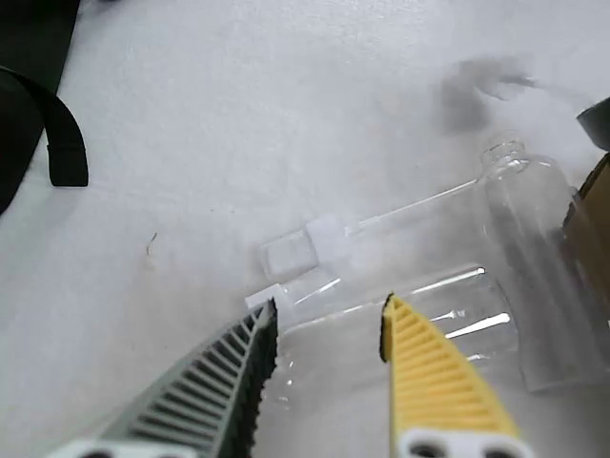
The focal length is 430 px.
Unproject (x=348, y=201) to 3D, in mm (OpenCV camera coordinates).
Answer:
(23, -15, 229)

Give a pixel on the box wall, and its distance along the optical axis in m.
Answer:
[593,215], 0.187 m

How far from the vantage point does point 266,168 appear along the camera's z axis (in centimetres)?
25.0

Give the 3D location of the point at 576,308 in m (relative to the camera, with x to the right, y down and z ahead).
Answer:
(0.115, 0.033, 0.185)

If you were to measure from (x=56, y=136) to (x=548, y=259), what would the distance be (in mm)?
274

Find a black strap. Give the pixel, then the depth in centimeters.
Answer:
(57, 134), 25.5 centimeters

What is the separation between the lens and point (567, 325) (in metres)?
0.18

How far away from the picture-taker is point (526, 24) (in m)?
0.28

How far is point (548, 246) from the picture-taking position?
7.89 inches

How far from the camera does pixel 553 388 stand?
171 millimetres

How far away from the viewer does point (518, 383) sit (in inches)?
6.84

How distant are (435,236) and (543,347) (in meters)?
0.07

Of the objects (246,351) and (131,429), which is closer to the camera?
(131,429)

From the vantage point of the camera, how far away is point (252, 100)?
28.0cm

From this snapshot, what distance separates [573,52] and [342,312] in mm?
214

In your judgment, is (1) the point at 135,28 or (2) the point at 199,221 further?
(1) the point at 135,28

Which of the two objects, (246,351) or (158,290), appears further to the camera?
(158,290)

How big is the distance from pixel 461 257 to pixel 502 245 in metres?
0.02

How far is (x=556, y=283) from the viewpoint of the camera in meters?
0.19
